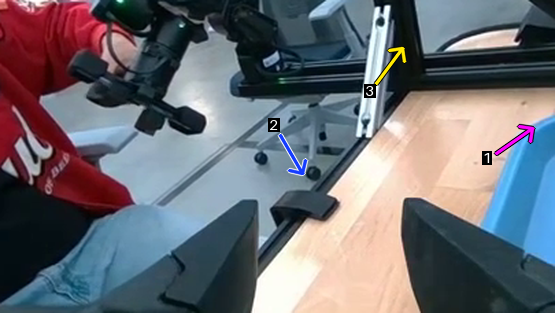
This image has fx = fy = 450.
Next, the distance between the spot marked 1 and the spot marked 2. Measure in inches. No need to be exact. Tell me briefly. Straight line: 69 inches.
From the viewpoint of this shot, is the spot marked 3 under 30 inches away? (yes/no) yes
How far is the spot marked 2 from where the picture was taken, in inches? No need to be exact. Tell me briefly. 83 inches.
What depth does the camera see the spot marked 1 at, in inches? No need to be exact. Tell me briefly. Looks like 14 inches.
